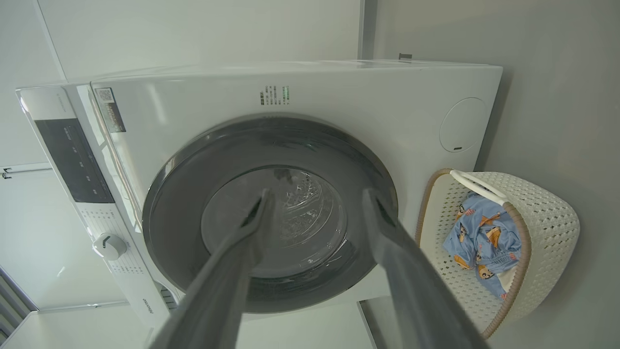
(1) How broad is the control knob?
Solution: 53 millimeters.
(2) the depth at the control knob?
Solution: 433 millimeters.
